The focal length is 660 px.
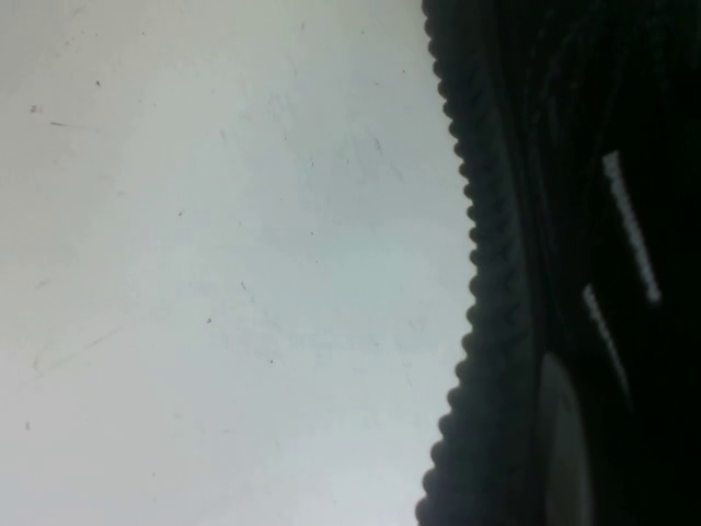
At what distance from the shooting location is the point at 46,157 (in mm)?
314

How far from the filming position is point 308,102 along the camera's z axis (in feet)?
1.193

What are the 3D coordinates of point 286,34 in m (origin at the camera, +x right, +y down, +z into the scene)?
(-0.030, -0.129, 0.362)

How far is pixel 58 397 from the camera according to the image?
307mm

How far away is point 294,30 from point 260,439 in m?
0.221

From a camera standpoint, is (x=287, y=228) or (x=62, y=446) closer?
(x=62, y=446)

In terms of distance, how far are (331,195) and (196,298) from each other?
9.3 centimetres

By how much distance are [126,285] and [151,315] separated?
1.9cm

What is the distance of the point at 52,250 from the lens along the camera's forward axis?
1.021 feet

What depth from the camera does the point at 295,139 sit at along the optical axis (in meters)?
0.359

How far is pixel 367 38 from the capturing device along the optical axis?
0.380 metres

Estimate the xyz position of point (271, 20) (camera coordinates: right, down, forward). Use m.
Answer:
(-0.038, -0.136, 0.360)

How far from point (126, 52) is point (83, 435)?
0.615 feet

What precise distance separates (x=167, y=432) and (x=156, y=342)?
0.144 ft

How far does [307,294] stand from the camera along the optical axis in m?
0.354

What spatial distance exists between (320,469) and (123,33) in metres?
0.244

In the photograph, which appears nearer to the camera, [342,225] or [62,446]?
[62,446]

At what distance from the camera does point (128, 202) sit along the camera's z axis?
325 mm

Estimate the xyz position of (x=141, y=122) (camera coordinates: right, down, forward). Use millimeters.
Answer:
(-99, -74, 331)

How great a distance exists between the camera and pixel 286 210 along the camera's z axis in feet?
1.161

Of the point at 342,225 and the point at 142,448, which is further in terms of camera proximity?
the point at 342,225
